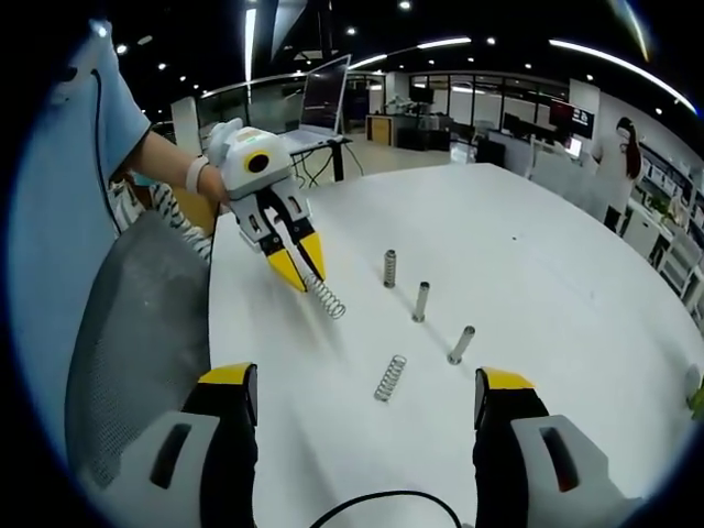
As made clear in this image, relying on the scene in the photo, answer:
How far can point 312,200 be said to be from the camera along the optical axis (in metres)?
0.58

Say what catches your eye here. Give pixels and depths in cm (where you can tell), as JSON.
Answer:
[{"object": "mesh chair", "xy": [132, 351]}, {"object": "loose spring", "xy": [389, 377], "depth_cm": 22.6}]

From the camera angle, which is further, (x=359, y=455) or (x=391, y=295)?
(x=391, y=295)

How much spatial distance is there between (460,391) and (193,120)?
22.236ft

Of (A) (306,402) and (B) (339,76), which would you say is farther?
(B) (339,76)

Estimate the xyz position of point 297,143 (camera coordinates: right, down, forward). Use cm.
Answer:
(-17.7, -34.5, 56.2)

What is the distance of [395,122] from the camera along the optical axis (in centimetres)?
410.0

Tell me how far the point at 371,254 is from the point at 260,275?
190 mm

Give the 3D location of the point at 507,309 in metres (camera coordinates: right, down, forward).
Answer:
(0.210, 0.059, 0.285)

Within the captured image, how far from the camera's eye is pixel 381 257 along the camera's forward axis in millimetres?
384

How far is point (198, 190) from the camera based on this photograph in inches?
10.03

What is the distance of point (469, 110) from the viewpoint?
14.020 ft

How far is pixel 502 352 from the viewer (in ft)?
0.77

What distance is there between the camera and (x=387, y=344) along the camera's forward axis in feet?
0.85

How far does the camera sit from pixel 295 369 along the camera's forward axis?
23.6 centimetres

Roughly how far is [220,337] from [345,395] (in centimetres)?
18.7

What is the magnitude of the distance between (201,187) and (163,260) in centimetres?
14.5

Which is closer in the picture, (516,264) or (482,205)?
(516,264)
